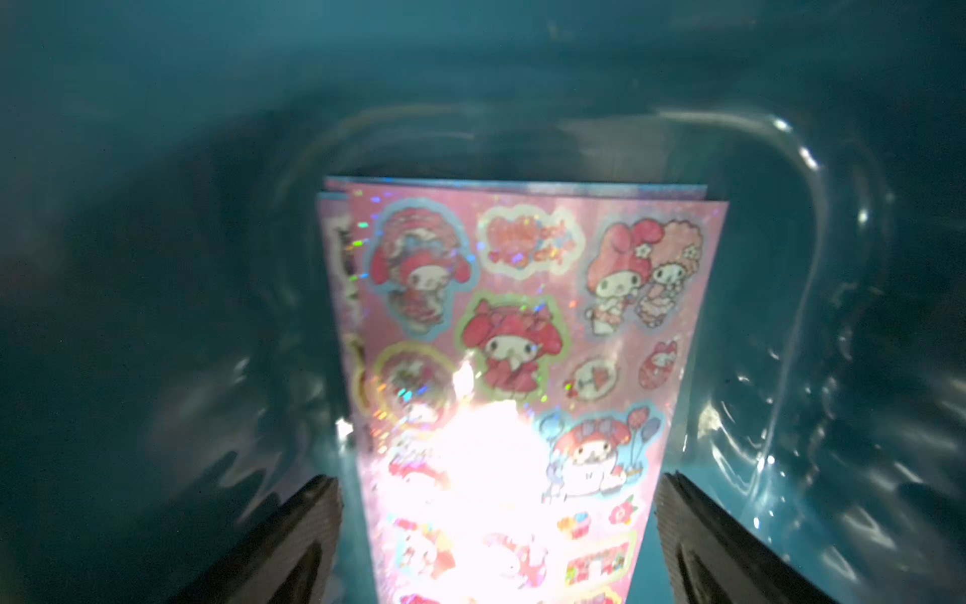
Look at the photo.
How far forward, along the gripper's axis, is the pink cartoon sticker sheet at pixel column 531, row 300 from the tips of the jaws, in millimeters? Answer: About 12 mm
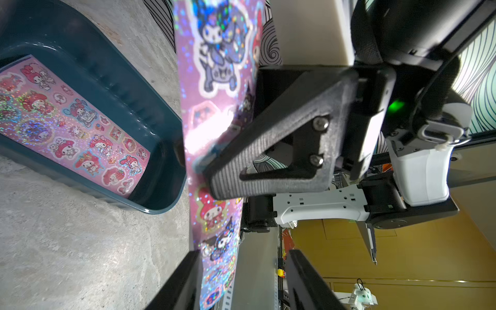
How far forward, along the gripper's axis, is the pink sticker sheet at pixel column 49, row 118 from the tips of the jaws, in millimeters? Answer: About 133 mm
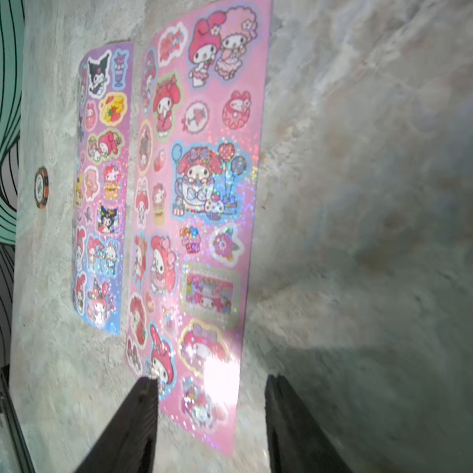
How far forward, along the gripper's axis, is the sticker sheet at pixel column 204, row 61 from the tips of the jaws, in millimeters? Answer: About 68 mm
